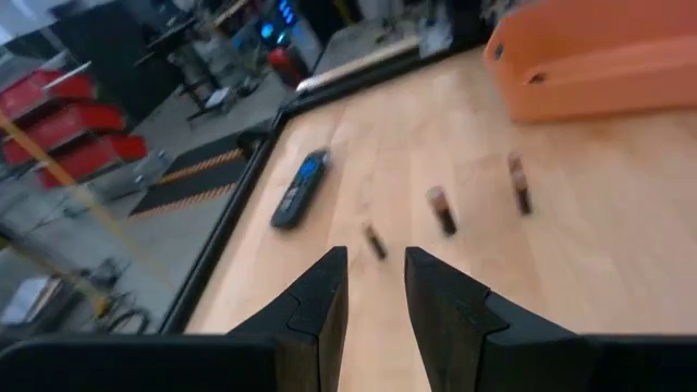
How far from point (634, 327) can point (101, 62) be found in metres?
4.570

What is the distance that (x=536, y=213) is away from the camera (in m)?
0.288

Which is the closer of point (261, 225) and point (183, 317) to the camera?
point (183, 317)

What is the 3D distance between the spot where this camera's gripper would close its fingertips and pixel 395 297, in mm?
191

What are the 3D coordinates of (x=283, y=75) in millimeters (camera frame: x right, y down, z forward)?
(-672, -1233, 3502)

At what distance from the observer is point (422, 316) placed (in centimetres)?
8.9

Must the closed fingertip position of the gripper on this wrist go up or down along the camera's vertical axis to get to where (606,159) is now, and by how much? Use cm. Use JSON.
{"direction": "up", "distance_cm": 5.3}

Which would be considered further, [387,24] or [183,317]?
[387,24]

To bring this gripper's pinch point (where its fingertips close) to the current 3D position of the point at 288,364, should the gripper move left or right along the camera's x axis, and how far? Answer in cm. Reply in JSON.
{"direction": "left", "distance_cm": 1.7}

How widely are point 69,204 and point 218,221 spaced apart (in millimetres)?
4219

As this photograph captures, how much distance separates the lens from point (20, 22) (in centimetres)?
306.1

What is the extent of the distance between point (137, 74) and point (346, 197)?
446.2cm

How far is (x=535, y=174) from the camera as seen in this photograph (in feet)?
1.046

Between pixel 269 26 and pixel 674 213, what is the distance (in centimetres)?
501.9

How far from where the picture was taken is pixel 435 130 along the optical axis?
44.1 cm

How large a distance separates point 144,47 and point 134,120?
0.868 m

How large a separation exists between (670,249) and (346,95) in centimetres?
52.2

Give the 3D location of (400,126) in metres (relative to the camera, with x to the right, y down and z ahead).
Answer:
(0.067, -0.100, 0.485)

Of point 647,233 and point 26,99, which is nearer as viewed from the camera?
point 647,233

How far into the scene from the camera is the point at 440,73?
547 millimetres

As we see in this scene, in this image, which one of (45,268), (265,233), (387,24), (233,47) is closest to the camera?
(265,233)

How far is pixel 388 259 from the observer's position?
322 millimetres

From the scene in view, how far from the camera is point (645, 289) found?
8.42 inches

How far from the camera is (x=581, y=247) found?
251 millimetres

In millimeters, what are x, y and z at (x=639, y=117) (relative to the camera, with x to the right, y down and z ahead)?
(259, -74, 313)

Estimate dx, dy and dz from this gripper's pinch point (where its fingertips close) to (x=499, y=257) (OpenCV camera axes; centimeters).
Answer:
(10.5, 2.6, 16.5)

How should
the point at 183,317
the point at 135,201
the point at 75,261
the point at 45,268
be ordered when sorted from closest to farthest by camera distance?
the point at 183,317, the point at 45,268, the point at 75,261, the point at 135,201
